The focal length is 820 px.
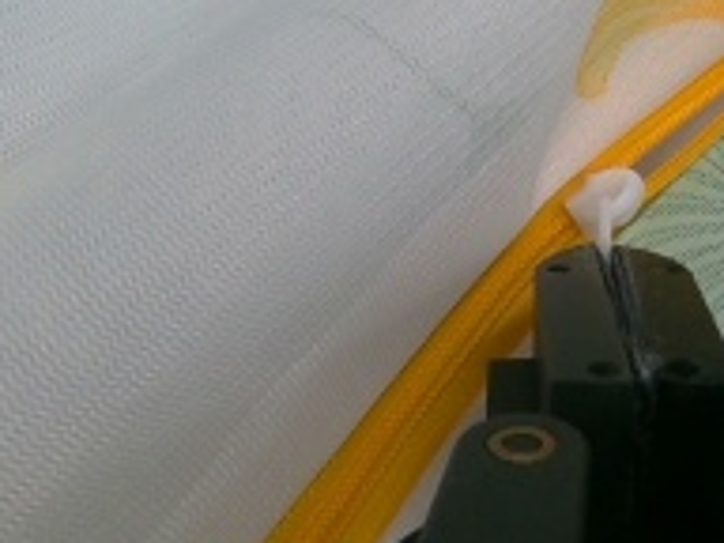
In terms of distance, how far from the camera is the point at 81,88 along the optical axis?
12.0 cm

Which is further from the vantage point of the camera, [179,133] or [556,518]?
[179,133]

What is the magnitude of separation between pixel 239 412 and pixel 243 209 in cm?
3.2

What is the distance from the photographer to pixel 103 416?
111 millimetres

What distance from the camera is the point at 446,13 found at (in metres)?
0.132

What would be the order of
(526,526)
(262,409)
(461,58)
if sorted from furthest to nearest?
(461,58) > (262,409) > (526,526)

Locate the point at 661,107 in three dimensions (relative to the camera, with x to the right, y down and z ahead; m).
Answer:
(0.055, -0.030, 0.144)

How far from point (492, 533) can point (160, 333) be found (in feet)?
0.202

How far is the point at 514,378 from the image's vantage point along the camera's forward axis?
92 millimetres

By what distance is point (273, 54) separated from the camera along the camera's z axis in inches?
4.95

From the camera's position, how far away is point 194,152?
0.395 ft

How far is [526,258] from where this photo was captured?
0.119 meters

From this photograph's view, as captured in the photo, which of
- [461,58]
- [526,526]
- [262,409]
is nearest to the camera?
[526,526]

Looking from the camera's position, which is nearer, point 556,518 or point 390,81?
point 556,518

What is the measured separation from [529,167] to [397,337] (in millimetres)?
37

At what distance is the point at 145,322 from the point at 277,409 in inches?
0.94

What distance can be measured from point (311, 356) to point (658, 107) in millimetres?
83

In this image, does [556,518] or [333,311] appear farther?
[333,311]

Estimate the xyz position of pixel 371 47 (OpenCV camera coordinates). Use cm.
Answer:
(0.2, -3.4, 12.8)

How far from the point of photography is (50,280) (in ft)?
0.371

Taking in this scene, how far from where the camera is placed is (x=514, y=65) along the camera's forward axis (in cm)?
13.4

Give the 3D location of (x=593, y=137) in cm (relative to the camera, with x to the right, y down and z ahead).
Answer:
(4.0, -2.3, 13.7)

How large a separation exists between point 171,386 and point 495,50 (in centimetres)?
7.4
